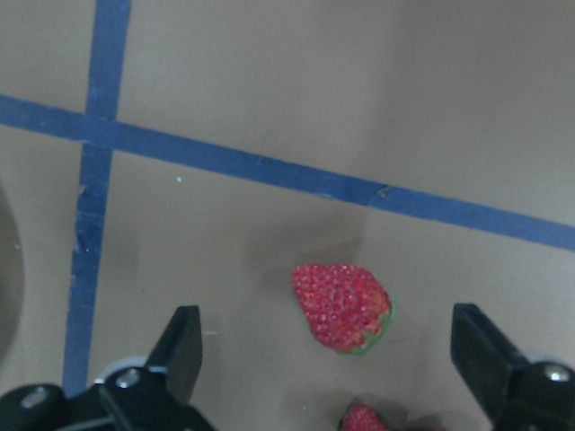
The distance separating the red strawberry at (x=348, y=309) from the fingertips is 1.7 cm.
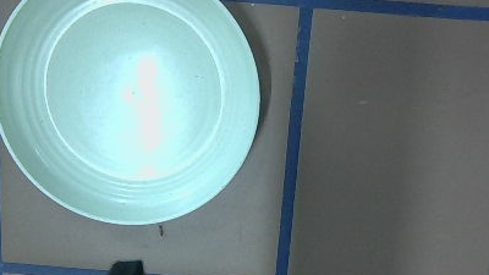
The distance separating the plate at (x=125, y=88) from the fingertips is 31.5 cm.
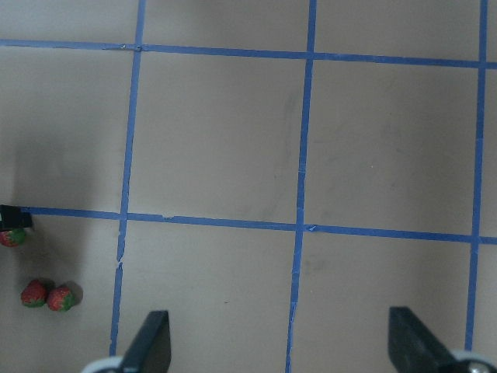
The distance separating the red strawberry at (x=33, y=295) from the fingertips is 44.4 cm.
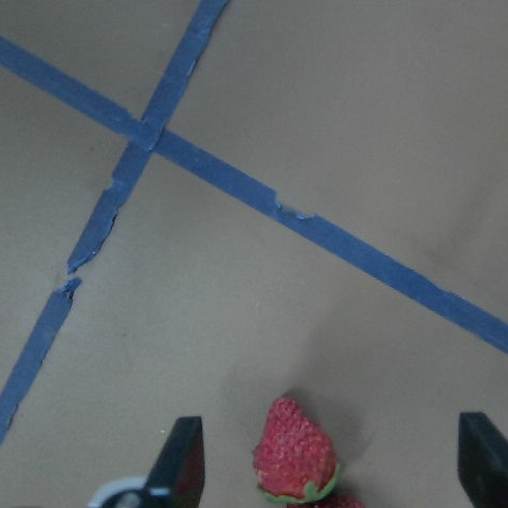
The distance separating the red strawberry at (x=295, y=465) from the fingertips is 2.3 cm.
